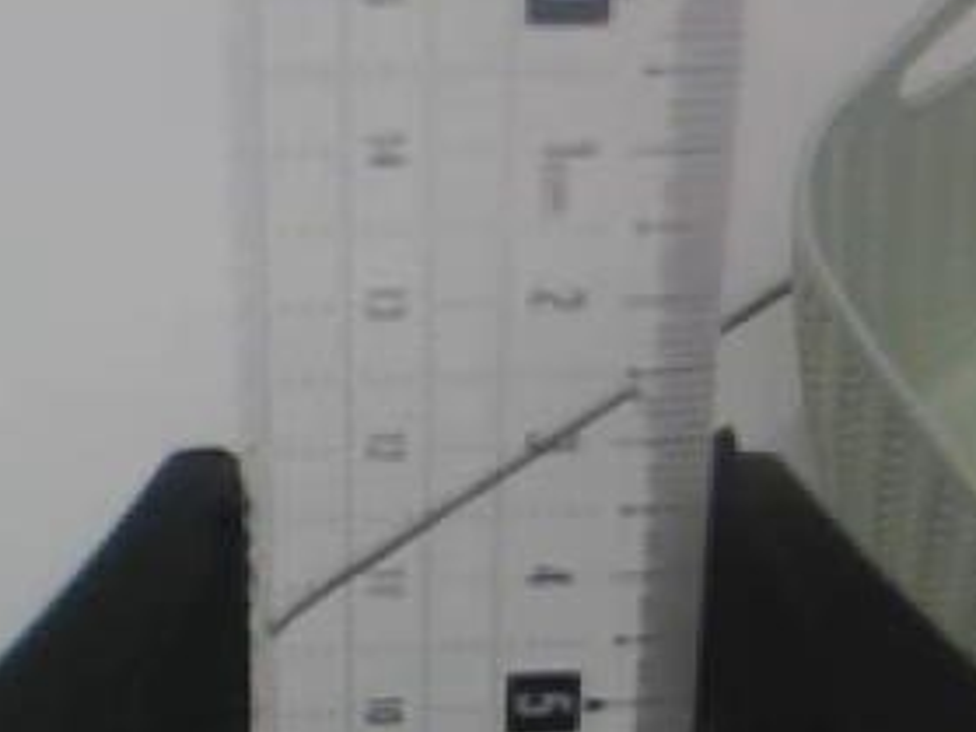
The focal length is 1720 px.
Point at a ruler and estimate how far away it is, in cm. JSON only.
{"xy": [484, 92], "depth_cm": 10.7}
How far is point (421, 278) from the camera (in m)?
0.110
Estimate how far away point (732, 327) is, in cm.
34.9
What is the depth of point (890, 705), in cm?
8.6
